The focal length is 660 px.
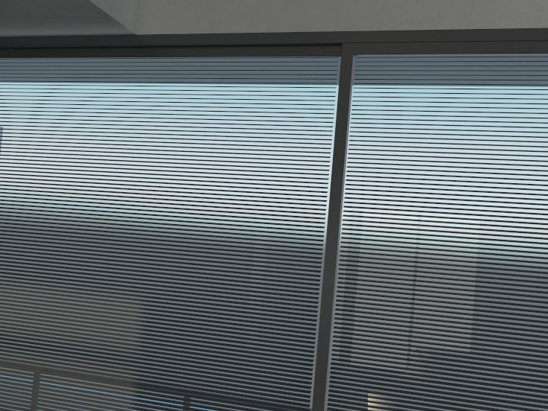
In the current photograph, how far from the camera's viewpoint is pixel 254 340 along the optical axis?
2782 millimetres

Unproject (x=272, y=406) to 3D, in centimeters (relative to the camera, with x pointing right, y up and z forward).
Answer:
(-1, -85, 277)

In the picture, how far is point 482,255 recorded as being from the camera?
2580mm

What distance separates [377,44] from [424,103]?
32 cm

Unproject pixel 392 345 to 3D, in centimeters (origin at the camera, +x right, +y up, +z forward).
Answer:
(47, -56, 264)

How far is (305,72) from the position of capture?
2.87 metres

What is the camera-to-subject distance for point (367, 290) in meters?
2.68

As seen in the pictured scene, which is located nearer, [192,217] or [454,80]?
[454,80]

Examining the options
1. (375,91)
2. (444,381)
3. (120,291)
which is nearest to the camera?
(444,381)

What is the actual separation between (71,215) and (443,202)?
5.59ft

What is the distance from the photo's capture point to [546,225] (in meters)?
2.53

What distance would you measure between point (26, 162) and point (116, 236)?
2.08 feet

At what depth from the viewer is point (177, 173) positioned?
118 inches

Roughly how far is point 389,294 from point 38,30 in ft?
6.69

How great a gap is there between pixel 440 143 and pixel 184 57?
1.22 metres

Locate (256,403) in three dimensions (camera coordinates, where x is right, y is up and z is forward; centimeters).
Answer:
(-7, -83, 276)

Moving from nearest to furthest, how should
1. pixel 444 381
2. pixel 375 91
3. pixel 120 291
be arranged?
pixel 444 381 → pixel 375 91 → pixel 120 291

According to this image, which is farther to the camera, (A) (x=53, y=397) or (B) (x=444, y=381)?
(A) (x=53, y=397)

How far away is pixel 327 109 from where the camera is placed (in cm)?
280

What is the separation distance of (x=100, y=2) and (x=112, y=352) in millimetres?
1539

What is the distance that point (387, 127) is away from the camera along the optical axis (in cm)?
273

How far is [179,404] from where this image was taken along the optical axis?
288 cm

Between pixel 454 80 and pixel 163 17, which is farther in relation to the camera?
pixel 163 17
